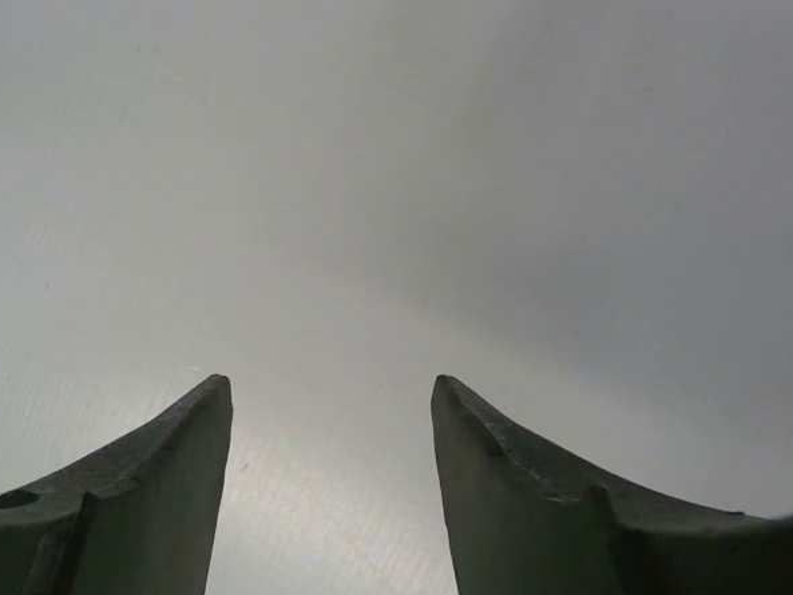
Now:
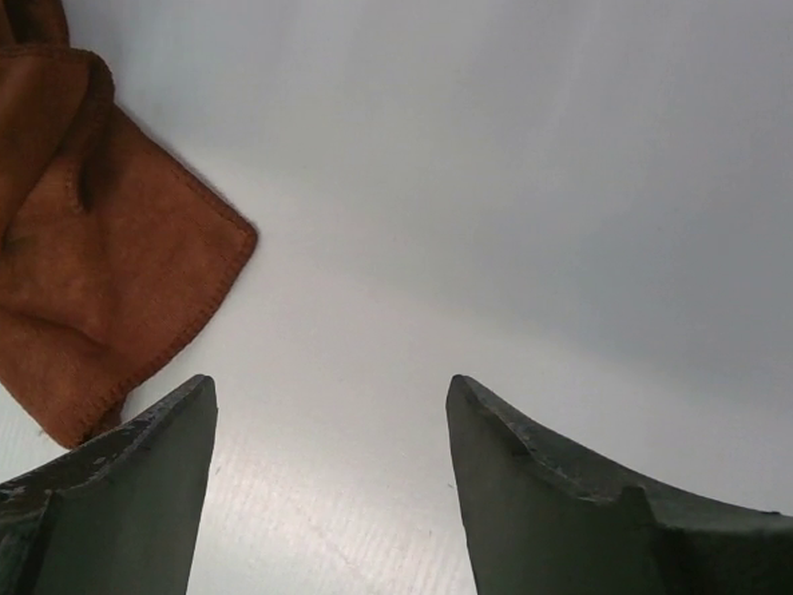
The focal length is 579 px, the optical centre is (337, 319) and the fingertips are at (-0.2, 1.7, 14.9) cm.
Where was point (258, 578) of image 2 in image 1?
[281, 581]
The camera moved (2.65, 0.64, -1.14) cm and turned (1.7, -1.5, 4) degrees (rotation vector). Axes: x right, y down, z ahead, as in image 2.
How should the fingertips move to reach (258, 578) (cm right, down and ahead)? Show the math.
Match in image 1: (281, 581)
Lens distortion: small
Without the rotation = (281, 581) rotated by (-1.7, 1.5, -4) degrees = (315, 604)
Disparity in x = 315 - 258 = 57 px
Pixels from centre = 315 - 337 = -22 px
Depth = (focal length · move right - pixels from centre · move ahead) / disparity = (579 · 2.65 - (-22) · (-1.14)) / 57 = (1534.35 - 25.08) / 57 = 1509.27 / 57 = 26.5 cm
Right of the camera = (x - centre x) · depth / focal length = (258 - 337) · 26.5 / 579 = -3.6 cm
Down from the camera = (y - centre y) · depth / focal length = (578 - 319) · 26.5 / 579 = 11.9 cm
Offset = (right, down, depth) - fingertips = (-3.6, 11.9, 26.5) - (-0.2, 1.7, 14.9) = (-3.4, 10.2, 11.6) cm
Would the fingertips close on that exact spot? no
